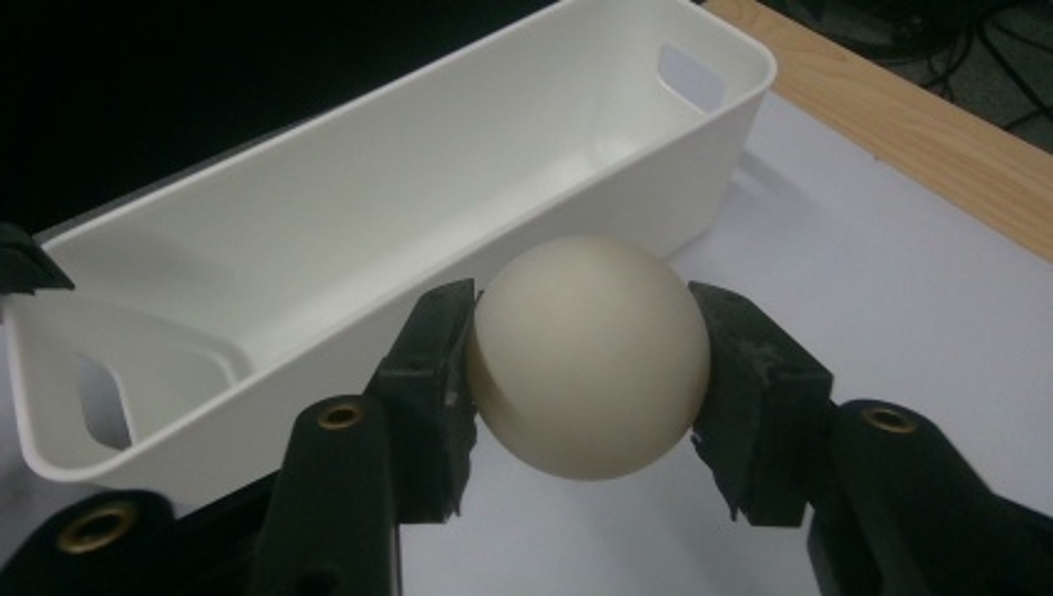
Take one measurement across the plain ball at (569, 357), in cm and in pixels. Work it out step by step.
Real size ≈ 3.8 cm
Edges: (468, 357), (709, 357)
Size in pixels = 709 - 468 = 241 px
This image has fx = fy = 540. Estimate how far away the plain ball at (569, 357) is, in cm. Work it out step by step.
Depth = focal length × real size / size in pixels = 540 × 3.8 / 241 = 8.5 cm
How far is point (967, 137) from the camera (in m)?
0.332
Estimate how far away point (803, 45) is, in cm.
39.4
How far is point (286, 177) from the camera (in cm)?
21.9
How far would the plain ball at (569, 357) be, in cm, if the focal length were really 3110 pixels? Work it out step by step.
Depth = focal length × real size / size in pixels = 3110 × 3.8 / 241 = 49.0 cm
